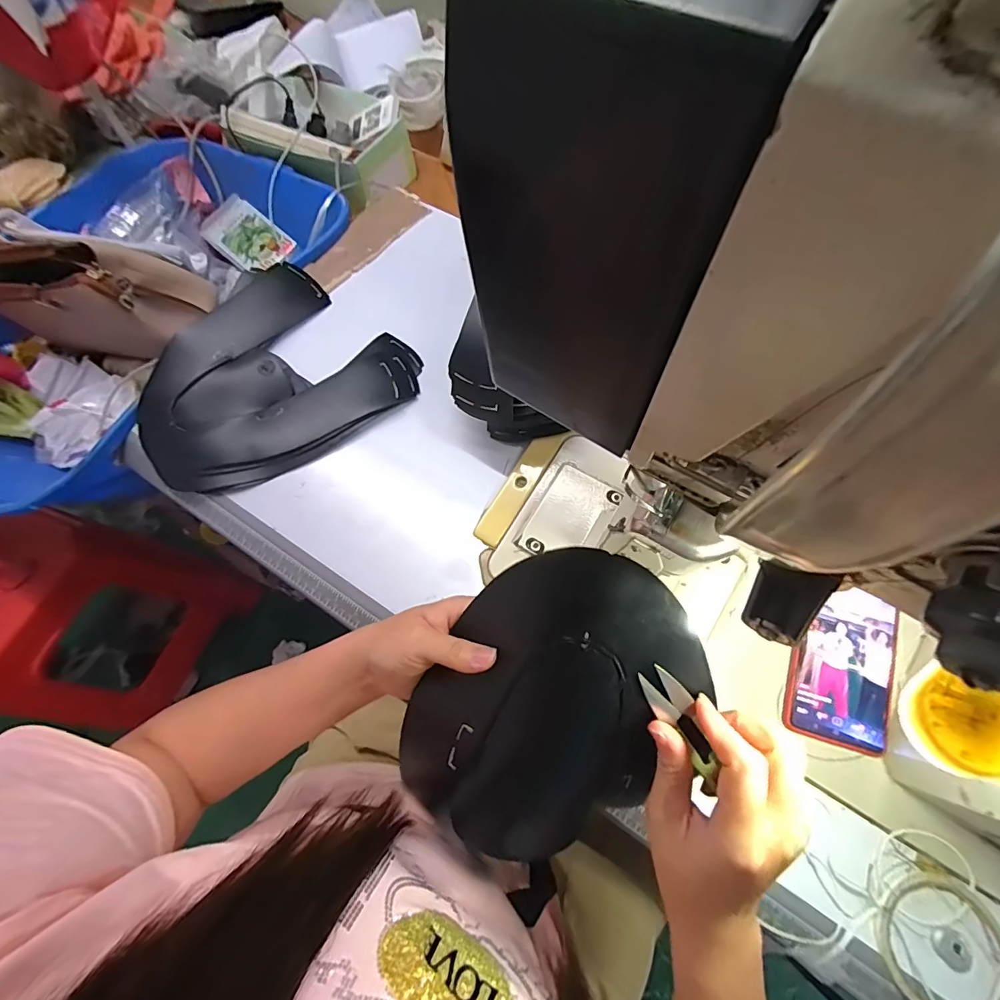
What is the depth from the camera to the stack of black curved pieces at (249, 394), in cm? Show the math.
Edges: (163, 483), (399, 339)
Real span across the line of sight ≈ 32.4 cm
Span in pixels = √((399 − 163)² + (483 − 339)²) = 276 px
Focal length ≈ 470 px
Distance = focal length × real span / span in pixels = 470 × 32.4 / 276 = 55.2 cm
